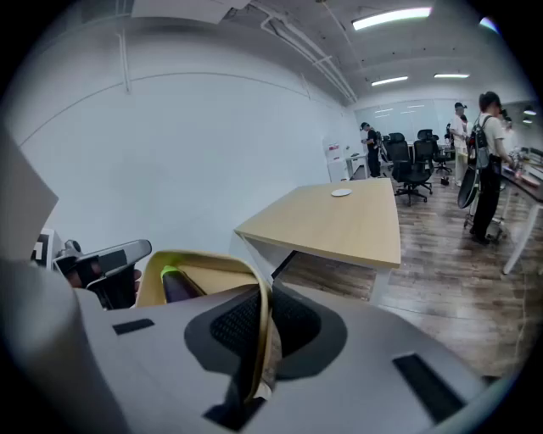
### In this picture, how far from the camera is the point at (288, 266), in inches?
Maybe 57.8 inches.

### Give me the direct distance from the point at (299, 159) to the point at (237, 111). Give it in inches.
Somewhere around 36.9 inches.

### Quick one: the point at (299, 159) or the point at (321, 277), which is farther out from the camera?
Farther: the point at (299, 159)

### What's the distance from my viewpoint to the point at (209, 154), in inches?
Roughly 32.0 inches from the viewpoint.

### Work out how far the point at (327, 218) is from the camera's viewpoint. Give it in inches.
About 26.1 inches from the camera.

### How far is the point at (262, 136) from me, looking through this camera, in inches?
About 44.1 inches from the camera.

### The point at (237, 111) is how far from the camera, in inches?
Looks like 35.8 inches.

